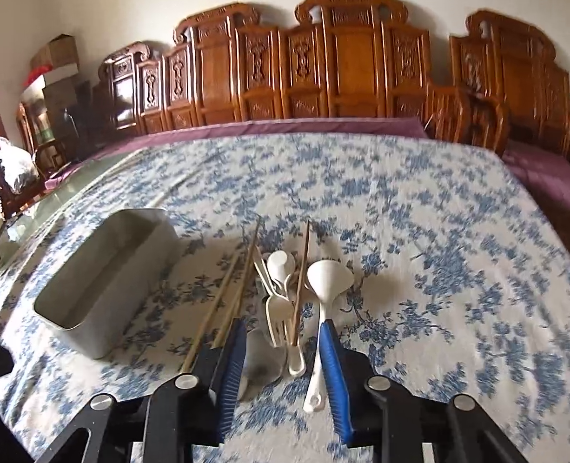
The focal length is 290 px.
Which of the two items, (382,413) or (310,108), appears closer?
(382,413)

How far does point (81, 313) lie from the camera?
0.291 m

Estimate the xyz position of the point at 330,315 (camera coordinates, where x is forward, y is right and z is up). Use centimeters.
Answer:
(25.3, 4.2, -7.7)

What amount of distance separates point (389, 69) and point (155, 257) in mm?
1250

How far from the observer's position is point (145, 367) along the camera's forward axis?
231mm

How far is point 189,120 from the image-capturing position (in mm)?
1470

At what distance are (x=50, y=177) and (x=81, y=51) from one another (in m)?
1.061

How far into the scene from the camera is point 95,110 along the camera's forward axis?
162.1cm

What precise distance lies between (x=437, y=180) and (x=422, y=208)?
114mm

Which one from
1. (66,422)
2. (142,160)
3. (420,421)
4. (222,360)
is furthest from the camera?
(142,160)

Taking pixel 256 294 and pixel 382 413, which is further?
pixel 256 294

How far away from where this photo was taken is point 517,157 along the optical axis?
0.742 meters

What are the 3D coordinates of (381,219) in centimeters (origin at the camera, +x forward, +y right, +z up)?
(38.1, 13.3, 1.9)

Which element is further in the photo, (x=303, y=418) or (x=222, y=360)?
(x=303, y=418)

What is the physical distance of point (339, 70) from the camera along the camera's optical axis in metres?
1.160

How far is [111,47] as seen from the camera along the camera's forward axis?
1.400 metres

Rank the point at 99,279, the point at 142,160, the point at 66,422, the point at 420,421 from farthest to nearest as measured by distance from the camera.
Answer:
the point at 142,160 → the point at 99,279 → the point at 66,422 → the point at 420,421

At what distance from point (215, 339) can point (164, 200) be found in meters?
0.342

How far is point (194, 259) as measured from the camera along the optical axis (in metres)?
0.357

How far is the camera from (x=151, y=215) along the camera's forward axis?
0.382 meters

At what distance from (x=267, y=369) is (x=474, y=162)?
598 mm

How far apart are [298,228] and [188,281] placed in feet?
0.517

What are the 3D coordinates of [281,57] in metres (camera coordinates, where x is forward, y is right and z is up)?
(1.208, -0.017, 0.846)
